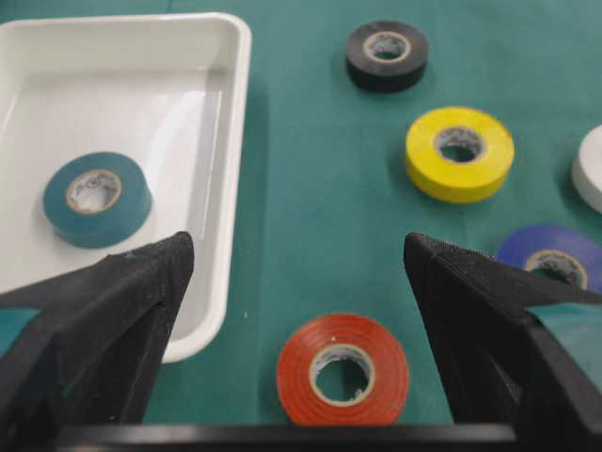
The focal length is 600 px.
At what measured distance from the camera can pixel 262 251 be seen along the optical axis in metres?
0.41

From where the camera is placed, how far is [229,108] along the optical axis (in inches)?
17.05

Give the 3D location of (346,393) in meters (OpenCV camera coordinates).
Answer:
(0.031, 0.099, 0.346)

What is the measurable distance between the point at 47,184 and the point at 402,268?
0.25m

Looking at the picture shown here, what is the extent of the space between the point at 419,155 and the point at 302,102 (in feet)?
0.37

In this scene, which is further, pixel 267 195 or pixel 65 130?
pixel 65 130

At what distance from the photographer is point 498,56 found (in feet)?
1.63

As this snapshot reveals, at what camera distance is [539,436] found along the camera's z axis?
0.301 feet

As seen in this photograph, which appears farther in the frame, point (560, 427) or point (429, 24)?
point (429, 24)

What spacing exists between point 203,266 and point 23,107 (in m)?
0.23

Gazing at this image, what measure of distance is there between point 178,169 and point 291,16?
194 millimetres

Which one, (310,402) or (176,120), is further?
(176,120)

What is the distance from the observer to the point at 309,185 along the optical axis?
43.4cm

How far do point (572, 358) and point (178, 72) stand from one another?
1.520 ft

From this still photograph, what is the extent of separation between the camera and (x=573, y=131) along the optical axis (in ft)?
1.47

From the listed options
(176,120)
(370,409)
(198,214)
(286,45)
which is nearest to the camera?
(370,409)

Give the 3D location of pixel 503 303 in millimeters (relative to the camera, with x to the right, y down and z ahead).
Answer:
(37, 14, 105)

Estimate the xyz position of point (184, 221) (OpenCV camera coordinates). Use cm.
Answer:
(-7.5, 0.0, 42.1)

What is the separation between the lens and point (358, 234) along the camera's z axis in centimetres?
40.9

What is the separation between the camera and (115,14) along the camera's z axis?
558 mm

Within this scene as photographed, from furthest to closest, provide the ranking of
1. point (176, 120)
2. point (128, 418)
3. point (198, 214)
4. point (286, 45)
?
point (286, 45)
point (176, 120)
point (198, 214)
point (128, 418)

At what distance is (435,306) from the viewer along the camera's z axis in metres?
0.14

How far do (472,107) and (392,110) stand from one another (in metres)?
0.06
